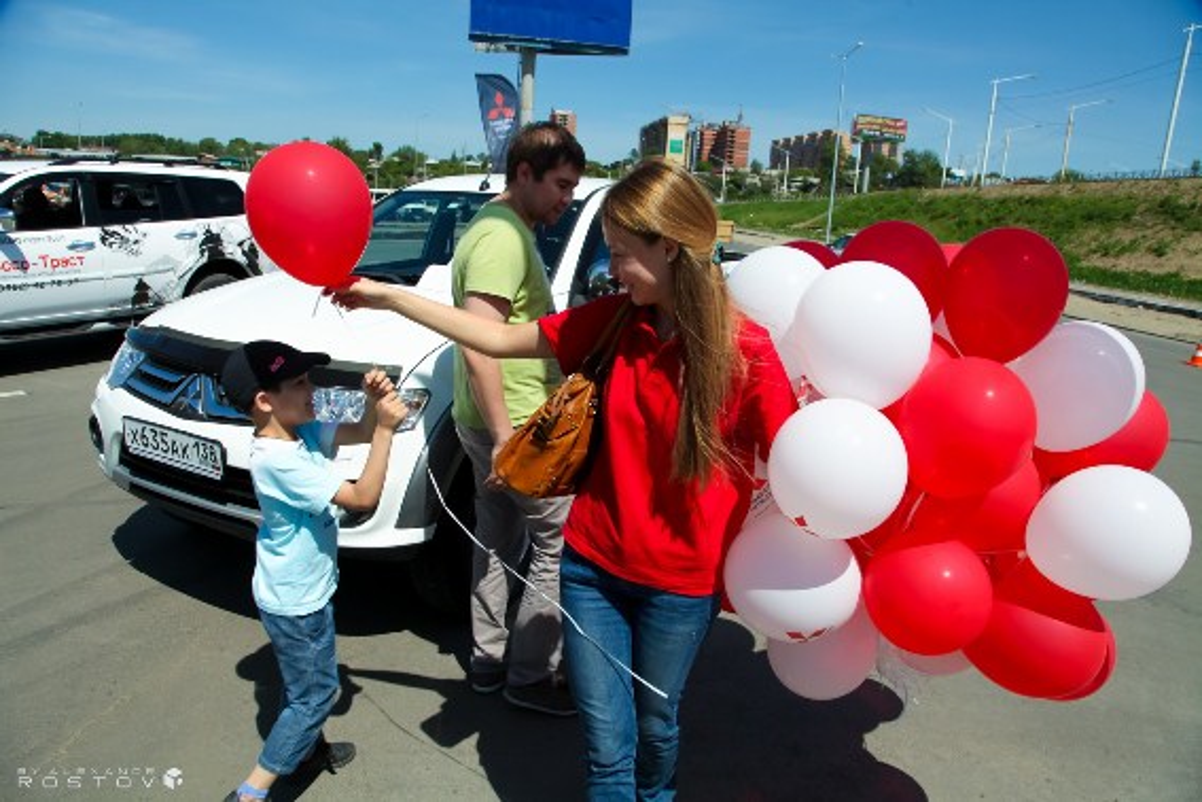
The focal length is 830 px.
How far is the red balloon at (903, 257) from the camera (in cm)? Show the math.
Endpoints: (846, 245), (942, 307)
True size ≈ 31.5 cm
Size in the image = √((942 − 846)² + (307 − 245)²) = 114 px
Depth = focal length × true size / size in the image = 830 × 31.5 / 114 = 229.3 cm
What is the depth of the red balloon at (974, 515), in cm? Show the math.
Endpoints: (918, 533), (1042, 486)
True size ≈ 33.0 cm
Size in the image = √((1042 − 918)² + (533 − 486)²) = 133 px
Depth = focal length × true size / size in the image = 830 × 33.0 / 133 = 205.9 cm
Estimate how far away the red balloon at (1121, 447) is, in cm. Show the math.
Endpoints: (1044, 486), (1169, 419)
True size ≈ 38.2 cm
Size in the image = √((1169 − 1044)² + (486 − 419)²) = 142 px
Depth = focal length × true size / size in the image = 830 × 38.2 / 142 = 223.3 cm
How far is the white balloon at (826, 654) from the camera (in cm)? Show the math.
Endpoints: (774, 675), (878, 633)
True size ≈ 29.7 cm
Size in the image = √((878 − 774)² + (675 − 633)²) = 112 px
Depth = focal length × true size / size in the image = 830 × 29.7 / 112 = 220.1 cm
